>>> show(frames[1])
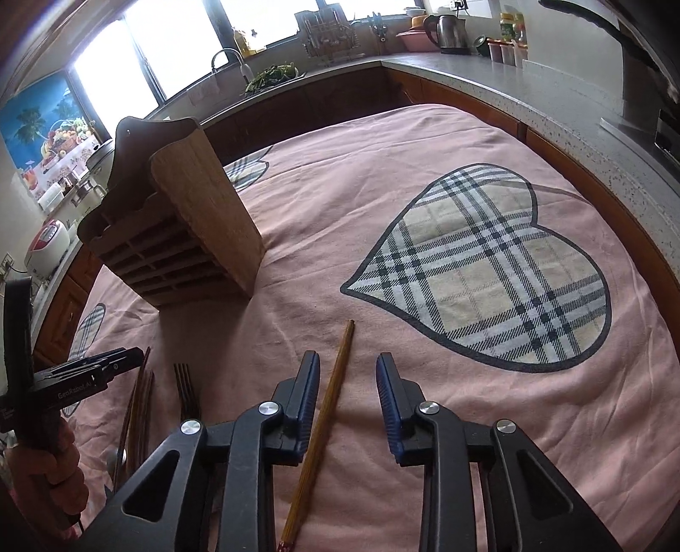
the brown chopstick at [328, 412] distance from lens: 13.9 cm
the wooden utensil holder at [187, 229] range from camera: 14.9 cm
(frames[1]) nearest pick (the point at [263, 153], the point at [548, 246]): the point at [548, 246]
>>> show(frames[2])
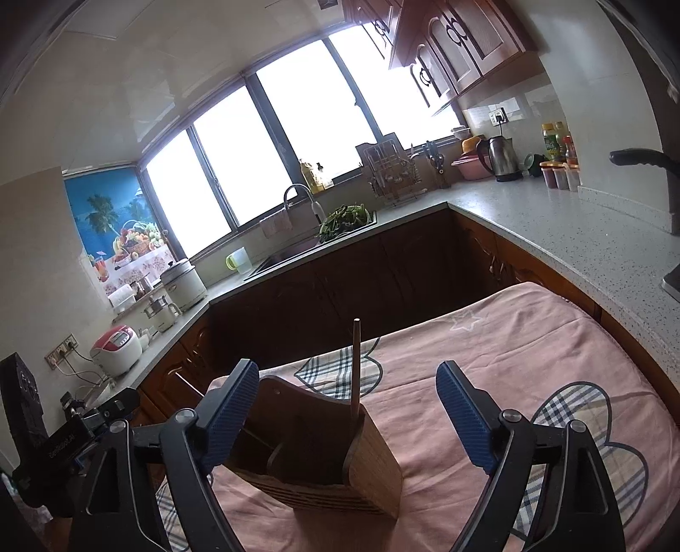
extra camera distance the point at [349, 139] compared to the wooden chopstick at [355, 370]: 149.5 cm
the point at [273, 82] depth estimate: 150.0 cm
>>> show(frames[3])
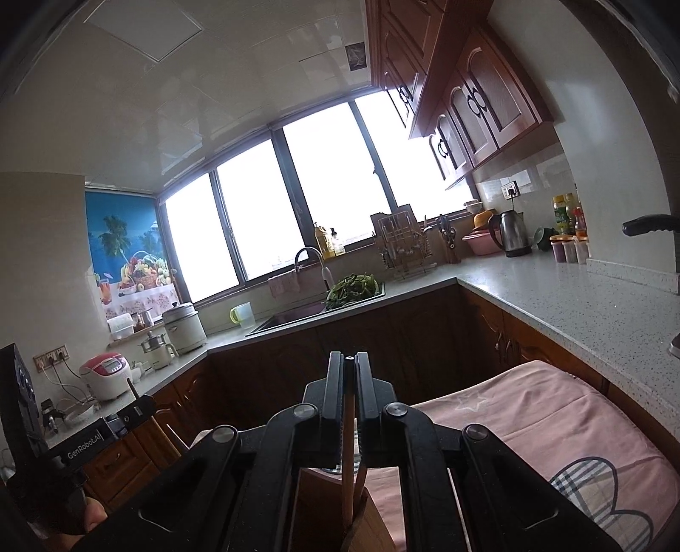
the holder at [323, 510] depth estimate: 16.1 cm
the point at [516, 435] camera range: 27.0 cm
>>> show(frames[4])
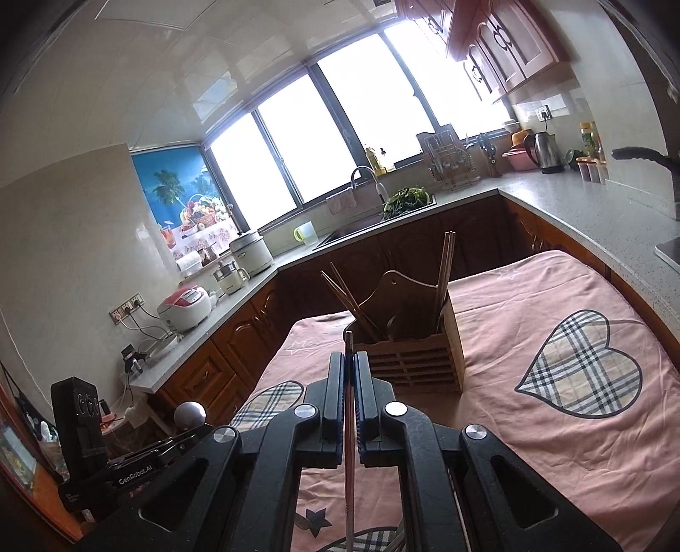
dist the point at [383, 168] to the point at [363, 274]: 83.5 cm
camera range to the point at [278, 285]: 170.4 cm
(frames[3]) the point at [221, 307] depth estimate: 197.2 cm
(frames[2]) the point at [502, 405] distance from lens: 26.2 cm
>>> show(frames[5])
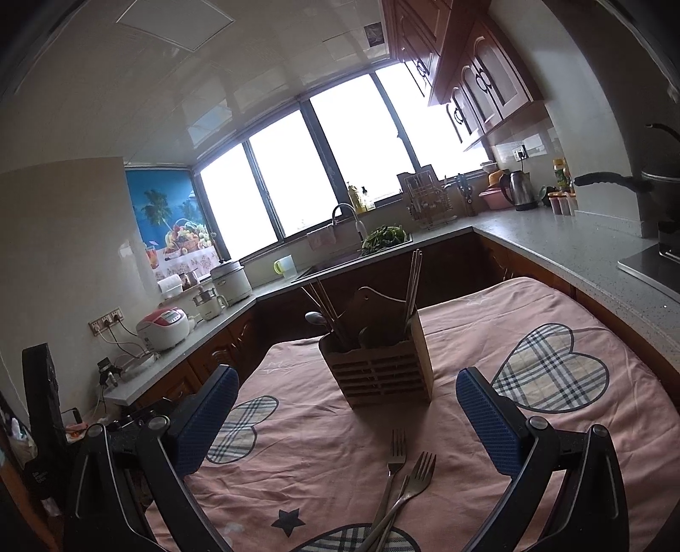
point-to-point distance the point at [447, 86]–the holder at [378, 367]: 173.4 cm
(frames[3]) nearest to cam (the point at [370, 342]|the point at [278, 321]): the point at [370, 342]
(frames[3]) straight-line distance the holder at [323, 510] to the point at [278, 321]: 160.9 cm
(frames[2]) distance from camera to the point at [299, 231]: 176.5 cm
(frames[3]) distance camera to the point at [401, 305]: 119.7 cm
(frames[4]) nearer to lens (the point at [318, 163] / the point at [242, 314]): the point at [242, 314]
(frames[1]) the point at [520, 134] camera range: 27.1 cm
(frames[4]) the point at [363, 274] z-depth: 156.2 cm
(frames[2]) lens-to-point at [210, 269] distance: 200.5 cm
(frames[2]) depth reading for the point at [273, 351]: 155.6 cm
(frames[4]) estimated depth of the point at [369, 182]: 179.5 cm
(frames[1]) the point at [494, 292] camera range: 14.9 cm
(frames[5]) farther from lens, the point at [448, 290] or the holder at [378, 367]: the point at [448, 290]
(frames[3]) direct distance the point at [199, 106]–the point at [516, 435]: 207.0 cm
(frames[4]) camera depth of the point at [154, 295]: 137.1 cm
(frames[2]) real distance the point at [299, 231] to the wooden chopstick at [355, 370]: 168.8 cm
